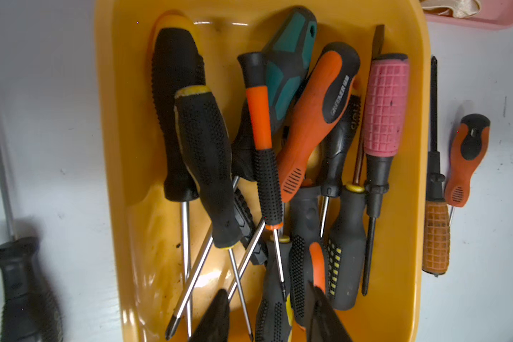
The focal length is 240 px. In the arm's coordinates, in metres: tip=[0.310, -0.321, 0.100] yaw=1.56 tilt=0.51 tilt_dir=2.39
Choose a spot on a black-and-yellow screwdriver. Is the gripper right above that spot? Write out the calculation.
Black-and-yellow screwdriver: pixel (273, 330)
Spot straight below the gripper: (239, 247)
Gap right in the image ≈ 0.023 m
Gap up in the image ≈ -0.056 m
Image right, in the arm's axes = (cos(yaw), sin(yaw)) = (cos(1.56), sin(1.56)) = (0.011, 1.000)
Image up, in the arm's axes = (-sin(yaw), cos(yaw)) = (-1.000, 0.011)
Move = gap right * image right + gap up * image up = 0.023 * (0.011, 1.000) + (-0.056) * (-1.000, 0.011) = (0.056, 0.022) m
Target = tip + move = (0.310, -0.321) + (0.056, 0.022) = (0.366, -0.299) m
Distance to move = sqrt(0.056^2 + 0.022^2) = 0.060 m
Lined up (within 0.02 m)? 0.060 >= 0.02, so no
